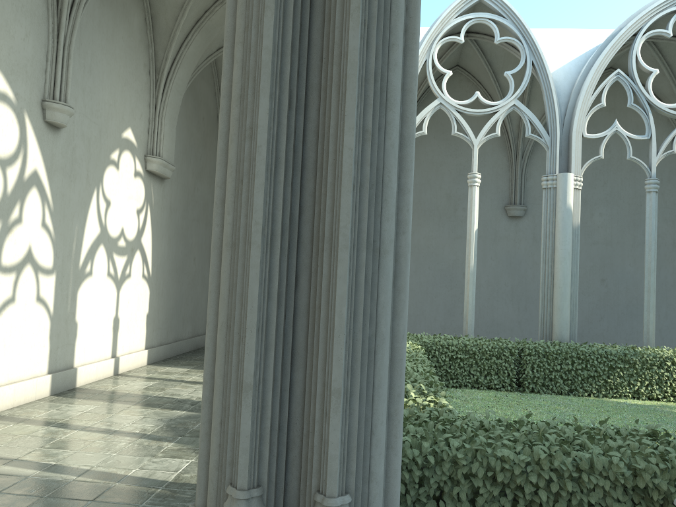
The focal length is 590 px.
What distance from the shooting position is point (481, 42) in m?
13.9

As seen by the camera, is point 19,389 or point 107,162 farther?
point 107,162

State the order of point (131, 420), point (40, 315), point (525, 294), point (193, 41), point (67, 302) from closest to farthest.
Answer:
point (131, 420), point (40, 315), point (67, 302), point (193, 41), point (525, 294)

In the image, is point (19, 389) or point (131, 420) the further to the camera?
point (19, 389)

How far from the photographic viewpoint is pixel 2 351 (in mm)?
7304

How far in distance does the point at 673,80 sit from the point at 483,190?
201 inches

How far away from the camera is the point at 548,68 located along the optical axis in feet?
37.8

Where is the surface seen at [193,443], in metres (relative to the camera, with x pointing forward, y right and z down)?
(6.25, -1.54, 2.03)

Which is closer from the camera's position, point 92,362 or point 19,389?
point 19,389

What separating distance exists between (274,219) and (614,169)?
14.6 metres

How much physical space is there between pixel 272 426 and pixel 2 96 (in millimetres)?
6331

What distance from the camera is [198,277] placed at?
14685 mm

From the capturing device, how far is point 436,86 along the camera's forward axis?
37.8 feet

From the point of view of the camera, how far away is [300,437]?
2874 millimetres

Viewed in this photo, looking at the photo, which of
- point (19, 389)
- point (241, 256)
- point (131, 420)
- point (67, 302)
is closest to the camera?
point (241, 256)

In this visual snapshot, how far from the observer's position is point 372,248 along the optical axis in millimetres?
2866

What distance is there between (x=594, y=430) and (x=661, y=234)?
42.9 feet

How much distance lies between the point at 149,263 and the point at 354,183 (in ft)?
31.9

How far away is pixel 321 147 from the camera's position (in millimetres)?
2917

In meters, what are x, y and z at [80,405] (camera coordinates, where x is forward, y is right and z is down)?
(7.80, -3.42, 2.02)

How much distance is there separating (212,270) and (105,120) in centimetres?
765

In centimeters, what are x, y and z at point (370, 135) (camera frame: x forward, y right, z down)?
(280, 15, -57)

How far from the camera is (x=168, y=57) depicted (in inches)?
442
